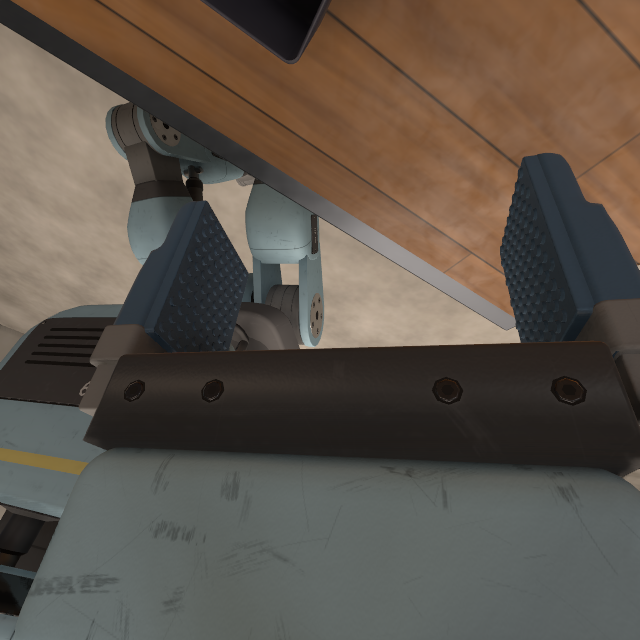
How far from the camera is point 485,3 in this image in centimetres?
31.5

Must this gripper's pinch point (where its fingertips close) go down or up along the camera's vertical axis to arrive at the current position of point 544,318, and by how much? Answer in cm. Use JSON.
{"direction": "down", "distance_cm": 3.2}

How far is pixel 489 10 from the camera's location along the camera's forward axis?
0.318m

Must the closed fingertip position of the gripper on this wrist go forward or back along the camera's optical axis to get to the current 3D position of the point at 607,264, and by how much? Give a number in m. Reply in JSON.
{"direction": "back", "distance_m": 0.052}

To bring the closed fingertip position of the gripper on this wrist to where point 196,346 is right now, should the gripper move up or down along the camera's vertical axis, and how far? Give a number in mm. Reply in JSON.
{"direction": "down", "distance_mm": 40}

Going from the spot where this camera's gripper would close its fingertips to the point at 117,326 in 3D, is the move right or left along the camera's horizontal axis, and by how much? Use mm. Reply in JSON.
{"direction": "left", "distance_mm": 65}

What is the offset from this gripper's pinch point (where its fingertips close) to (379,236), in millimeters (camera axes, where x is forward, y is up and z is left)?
(411, 89, -74)

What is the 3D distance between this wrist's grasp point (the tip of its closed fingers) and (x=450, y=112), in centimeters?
34.4

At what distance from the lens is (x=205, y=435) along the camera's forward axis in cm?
6.7

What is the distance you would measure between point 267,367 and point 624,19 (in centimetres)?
43.7

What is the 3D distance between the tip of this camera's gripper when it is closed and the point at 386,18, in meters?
0.324

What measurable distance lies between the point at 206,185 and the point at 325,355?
162.1 cm

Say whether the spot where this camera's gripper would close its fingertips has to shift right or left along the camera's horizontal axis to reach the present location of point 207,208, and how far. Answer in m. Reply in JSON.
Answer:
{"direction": "left", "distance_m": 0.050}

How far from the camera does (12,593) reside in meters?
0.377

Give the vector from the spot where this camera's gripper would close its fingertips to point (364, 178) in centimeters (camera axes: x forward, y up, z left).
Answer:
(34.2, 14.7, -4.4)

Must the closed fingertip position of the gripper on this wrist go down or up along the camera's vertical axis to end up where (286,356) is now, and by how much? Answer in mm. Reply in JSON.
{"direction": "down", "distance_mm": 39}

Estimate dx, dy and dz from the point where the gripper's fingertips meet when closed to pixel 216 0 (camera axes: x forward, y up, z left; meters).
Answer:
(0.158, 0.214, 0.093)

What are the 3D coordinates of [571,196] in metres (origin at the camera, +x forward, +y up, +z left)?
(0.087, 0.029, -0.060)

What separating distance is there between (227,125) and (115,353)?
438 millimetres

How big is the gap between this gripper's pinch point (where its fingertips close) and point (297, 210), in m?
0.644
